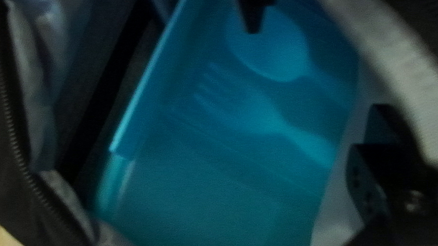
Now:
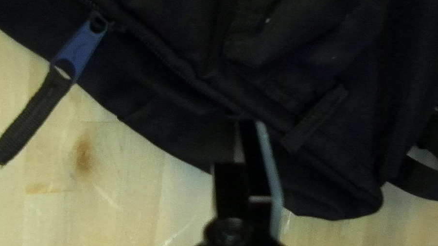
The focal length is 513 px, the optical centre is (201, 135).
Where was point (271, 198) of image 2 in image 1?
on the gripper
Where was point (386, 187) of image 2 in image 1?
out of view
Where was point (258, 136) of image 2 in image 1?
on the gripper
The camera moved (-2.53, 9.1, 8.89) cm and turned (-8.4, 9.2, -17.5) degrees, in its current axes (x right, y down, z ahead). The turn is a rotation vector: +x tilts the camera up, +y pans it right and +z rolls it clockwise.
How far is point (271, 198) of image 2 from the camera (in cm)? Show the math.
Same point in image 1: it moves with the camera, so can't triangulate
Estimated depth ≈ 11.0 cm
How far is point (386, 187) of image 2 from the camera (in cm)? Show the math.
Same point in image 1: out of view, so can't triangulate
Estimated depth ≈ 43.5 cm
